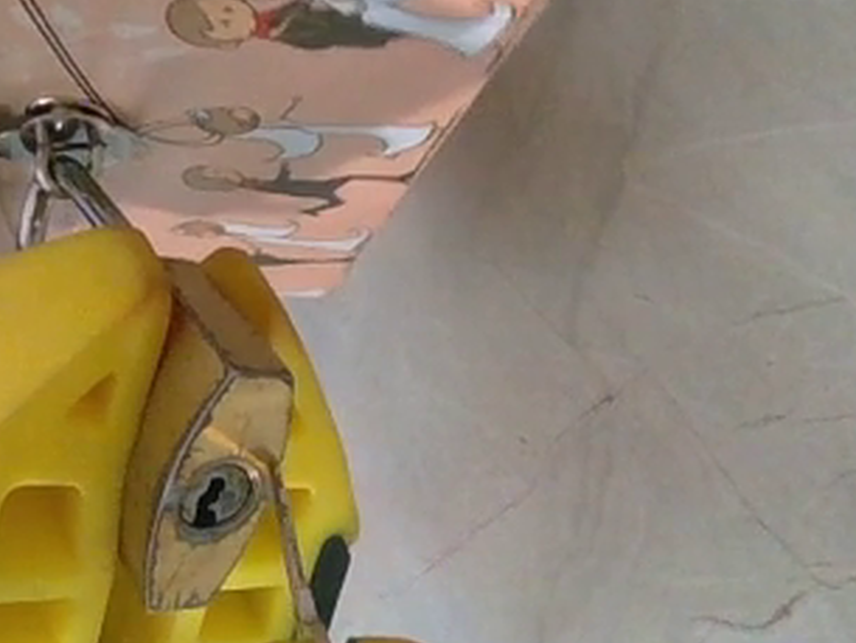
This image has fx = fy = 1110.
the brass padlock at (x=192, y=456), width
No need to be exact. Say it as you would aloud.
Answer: Fifteen millimetres
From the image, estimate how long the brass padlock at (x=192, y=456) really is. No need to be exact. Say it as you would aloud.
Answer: Thirty-three millimetres
